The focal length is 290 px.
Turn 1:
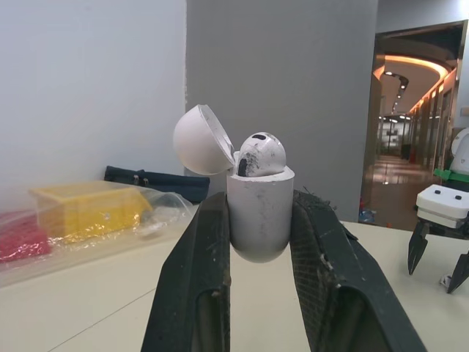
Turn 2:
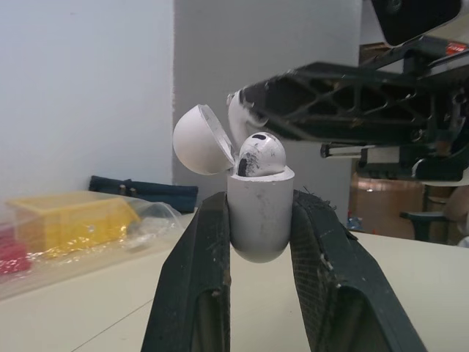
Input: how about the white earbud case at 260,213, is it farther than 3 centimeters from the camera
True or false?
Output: true
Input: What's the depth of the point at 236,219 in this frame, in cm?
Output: 8.2 centimeters
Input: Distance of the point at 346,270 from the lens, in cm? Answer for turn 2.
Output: 5.9 centimeters
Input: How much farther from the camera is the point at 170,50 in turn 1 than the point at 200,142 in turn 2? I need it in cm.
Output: 79.2 centimeters
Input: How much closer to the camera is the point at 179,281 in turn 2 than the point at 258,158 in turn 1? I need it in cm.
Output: 2.0 centimeters
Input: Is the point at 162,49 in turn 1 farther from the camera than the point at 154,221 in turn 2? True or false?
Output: true
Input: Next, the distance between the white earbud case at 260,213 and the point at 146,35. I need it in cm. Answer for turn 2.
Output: 89.1 centimeters
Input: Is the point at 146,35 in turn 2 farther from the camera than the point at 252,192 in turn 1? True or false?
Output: true
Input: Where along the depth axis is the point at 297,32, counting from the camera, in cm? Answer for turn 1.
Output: 81.9 centimeters
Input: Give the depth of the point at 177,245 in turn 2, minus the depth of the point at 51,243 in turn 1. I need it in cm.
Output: -32.0 centimeters
